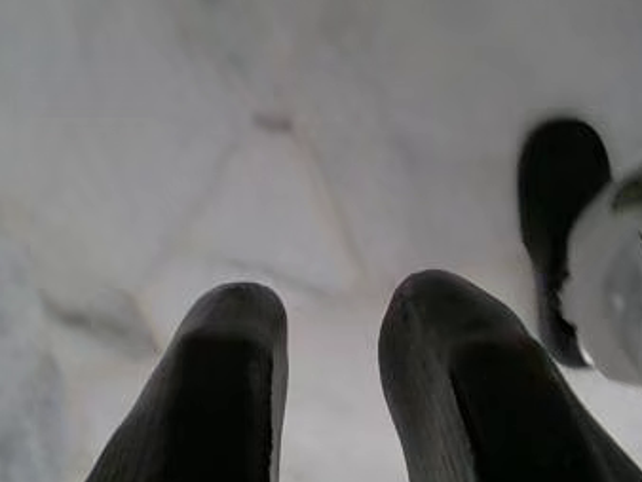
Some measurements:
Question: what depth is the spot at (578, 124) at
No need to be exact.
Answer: 0.61 meters

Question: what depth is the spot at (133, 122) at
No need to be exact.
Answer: 0.66 meters

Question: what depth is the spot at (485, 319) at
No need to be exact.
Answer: 0.08 meters

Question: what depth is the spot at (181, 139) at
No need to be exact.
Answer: 0.65 meters

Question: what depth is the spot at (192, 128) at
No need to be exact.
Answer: 0.65 meters

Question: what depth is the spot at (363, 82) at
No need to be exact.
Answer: 0.63 meters

